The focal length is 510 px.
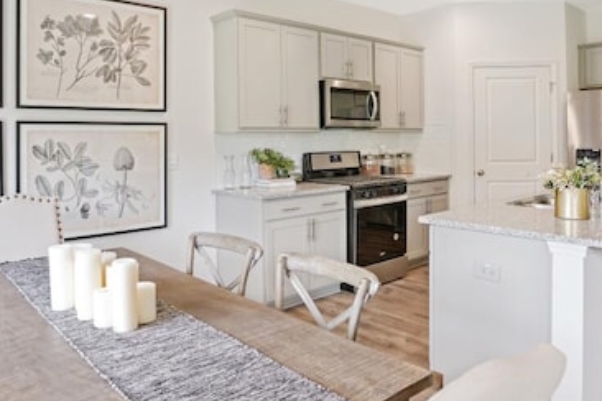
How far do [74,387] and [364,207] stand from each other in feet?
11.2

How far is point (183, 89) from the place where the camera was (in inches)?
147

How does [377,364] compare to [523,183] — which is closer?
[377,364]

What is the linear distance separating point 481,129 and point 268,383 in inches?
184

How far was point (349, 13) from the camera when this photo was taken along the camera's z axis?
505 centimetres

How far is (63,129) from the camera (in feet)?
10.3

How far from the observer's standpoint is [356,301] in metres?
1.65

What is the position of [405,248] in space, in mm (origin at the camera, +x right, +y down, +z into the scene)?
(962, 433, 4845)

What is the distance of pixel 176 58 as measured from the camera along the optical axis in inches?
145

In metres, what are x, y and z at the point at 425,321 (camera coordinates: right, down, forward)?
(0.87, 0.84, 3.75)

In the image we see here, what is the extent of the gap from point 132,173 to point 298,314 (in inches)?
62.8

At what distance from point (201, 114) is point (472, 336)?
2438 mm

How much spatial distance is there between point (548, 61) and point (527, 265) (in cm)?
347

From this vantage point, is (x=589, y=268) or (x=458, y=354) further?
(x=458, y=354)

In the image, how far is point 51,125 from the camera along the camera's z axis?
10.1 ft

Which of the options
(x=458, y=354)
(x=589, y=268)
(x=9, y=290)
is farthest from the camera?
(x=458, y=354)

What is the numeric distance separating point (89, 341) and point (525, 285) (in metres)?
1.90

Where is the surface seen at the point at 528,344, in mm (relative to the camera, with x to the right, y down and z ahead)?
(1027, 640, 2438)

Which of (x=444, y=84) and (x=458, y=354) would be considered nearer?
(x=458, y=354)

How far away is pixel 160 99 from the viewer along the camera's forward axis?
3.59m

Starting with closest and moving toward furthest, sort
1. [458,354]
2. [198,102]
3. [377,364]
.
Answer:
[377,364], [458,354], [198,102]

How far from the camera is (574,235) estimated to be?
84.6 inches

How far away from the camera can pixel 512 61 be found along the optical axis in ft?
16.8
